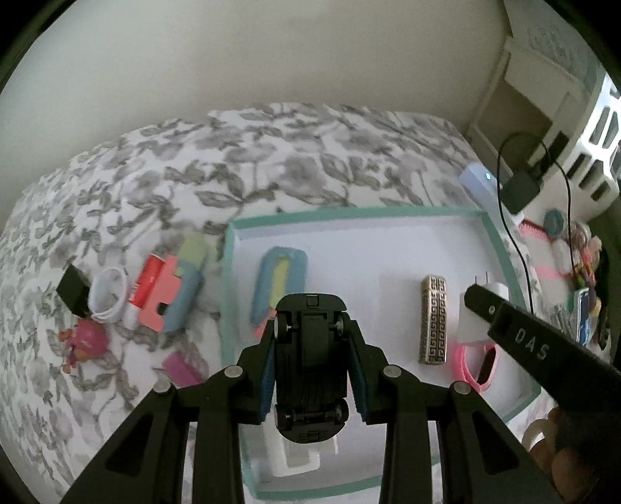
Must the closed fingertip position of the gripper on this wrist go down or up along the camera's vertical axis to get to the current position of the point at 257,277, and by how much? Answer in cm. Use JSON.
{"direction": "up", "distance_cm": 2.6}

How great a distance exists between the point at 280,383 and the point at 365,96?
0.497 metres

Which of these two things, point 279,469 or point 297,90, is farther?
point 297,90

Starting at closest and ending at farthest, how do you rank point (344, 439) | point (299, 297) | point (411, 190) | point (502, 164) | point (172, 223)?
point (299, 297)
point (344, 439)
point (172, 223)
point (411, 190)
point (502, 164)

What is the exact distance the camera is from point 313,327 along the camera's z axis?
10.1 centimetres

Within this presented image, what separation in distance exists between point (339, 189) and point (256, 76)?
0.978ft

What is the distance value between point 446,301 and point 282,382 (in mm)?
164

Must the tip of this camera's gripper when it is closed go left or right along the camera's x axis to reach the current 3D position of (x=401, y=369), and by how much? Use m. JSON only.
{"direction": "right", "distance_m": 0.034}

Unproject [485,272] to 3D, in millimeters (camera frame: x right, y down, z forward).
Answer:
(202, 7, 219)

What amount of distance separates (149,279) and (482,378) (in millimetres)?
320

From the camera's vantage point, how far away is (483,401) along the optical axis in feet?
0.180

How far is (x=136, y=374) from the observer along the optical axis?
0.160m

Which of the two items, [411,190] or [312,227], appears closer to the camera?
[312,227]

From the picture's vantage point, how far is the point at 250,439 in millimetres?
147

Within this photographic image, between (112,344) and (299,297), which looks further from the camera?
(112,344)

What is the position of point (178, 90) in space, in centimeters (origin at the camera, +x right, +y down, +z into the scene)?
(-25.1, -33.8, 31.1)

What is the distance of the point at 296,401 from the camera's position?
0.303 feet

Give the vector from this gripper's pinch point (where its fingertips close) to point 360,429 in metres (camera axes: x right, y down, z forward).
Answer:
(0.041, 0.094, 0.023)

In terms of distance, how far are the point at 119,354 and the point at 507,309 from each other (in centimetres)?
29.3

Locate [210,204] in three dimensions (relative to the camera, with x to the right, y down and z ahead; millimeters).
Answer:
(-108, -68, 241)

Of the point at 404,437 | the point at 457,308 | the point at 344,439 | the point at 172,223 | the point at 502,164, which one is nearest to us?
the point at 404,437

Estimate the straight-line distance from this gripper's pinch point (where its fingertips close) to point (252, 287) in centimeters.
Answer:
8.7

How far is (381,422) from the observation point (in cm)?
6.5

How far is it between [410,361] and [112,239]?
0.350 m

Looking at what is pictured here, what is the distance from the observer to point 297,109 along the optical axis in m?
0.338

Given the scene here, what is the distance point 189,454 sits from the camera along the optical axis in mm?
133

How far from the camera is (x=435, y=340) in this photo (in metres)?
0.172
